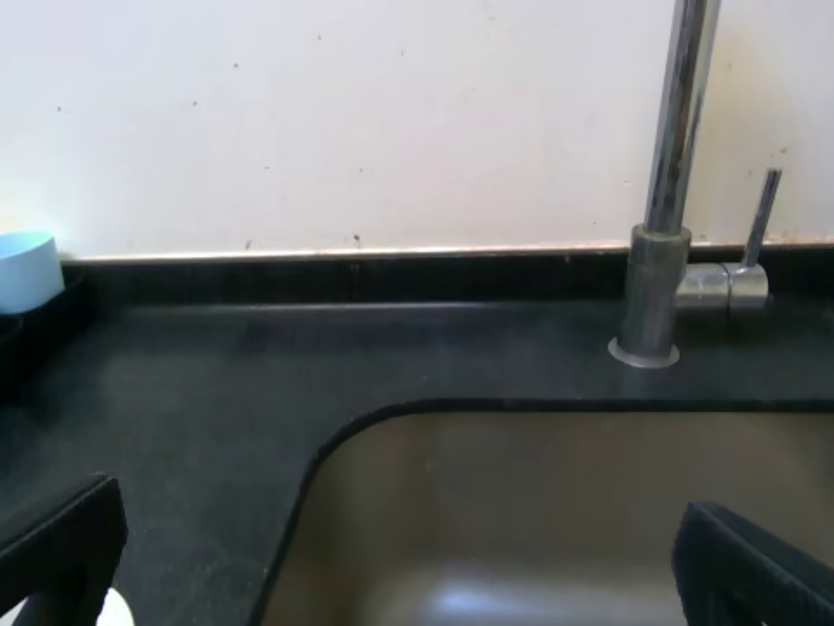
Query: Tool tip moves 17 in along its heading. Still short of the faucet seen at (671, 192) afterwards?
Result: no
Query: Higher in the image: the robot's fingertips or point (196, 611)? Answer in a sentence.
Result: The robot's fingertips are higher in the image.
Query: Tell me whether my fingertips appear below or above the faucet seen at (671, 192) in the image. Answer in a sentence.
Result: In the image, the fingertips are below the faucet seen at (671, 192).
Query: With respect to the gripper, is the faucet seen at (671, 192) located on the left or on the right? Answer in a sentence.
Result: In the photo, the faucet seen at (671, 192) is found to the right of the gripper.
